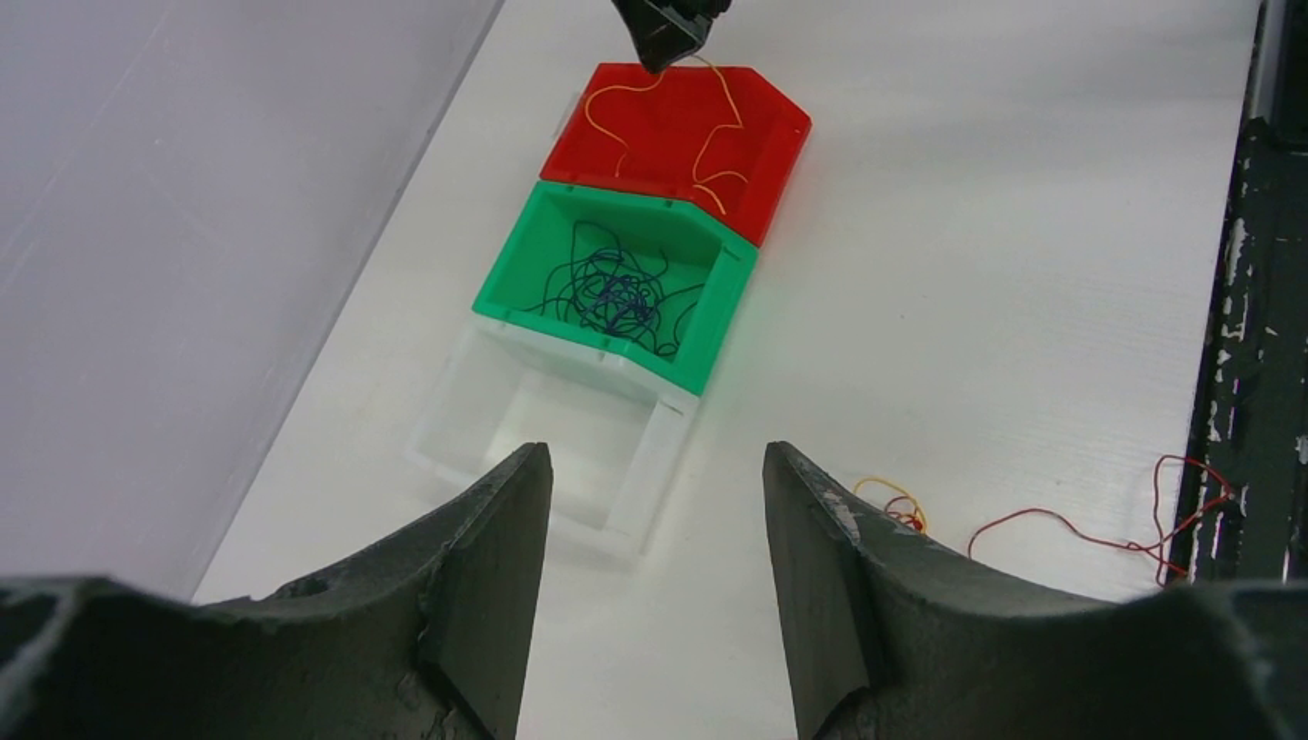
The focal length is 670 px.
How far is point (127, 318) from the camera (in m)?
0.53
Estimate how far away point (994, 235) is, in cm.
46.4
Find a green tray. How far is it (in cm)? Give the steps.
Location: (660, 227)
Edges: (512, 231), (733, 314)
Size in the image = sqrt((733 - 512)**2 + (314 - 231)**2) = 236 px
True size ~ 18.4 cm
Depth = focal length * true size / size in the image = 670 * 18.4 / 236 = 52.2 cm
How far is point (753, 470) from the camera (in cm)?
46.3
